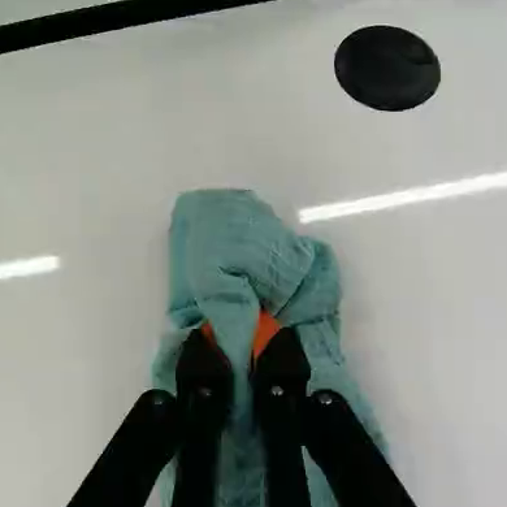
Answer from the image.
The width of the round black disc is 3.6 inches.
The round black disc at (388,68) and the towel at (246,268) are 9.5 inches apart.
The distance between the lens and the round black disc is 10.4 inches.
The depth of the towel is 6.1 inches.
